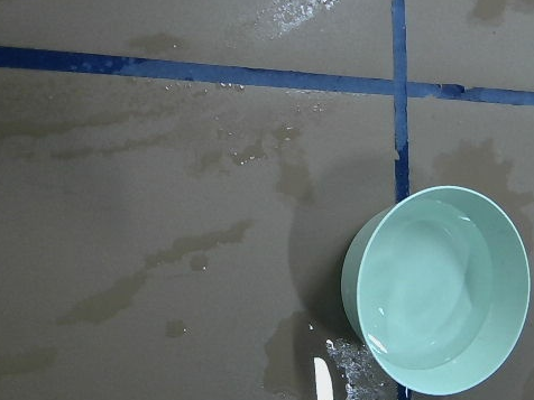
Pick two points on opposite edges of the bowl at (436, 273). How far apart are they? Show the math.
Actual size ≈ 11.4 cm
Edge pixels: (366, 342), (518, 235)
Apparent size = sqrt((518 - 366)^2 + (342 - 235)^2) = 186 px
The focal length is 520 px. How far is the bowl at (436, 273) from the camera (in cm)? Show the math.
Depth = focal length * actual size / apparent size = 520 * 11.4 / 186 = 31.9 cm
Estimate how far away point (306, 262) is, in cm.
31.3
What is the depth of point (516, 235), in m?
0.319
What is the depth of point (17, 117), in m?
0.256
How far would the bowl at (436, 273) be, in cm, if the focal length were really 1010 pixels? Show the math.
Depth = focal length * actual size / apparent size = 1010 * 11.4 / 186 = 61.9 cm
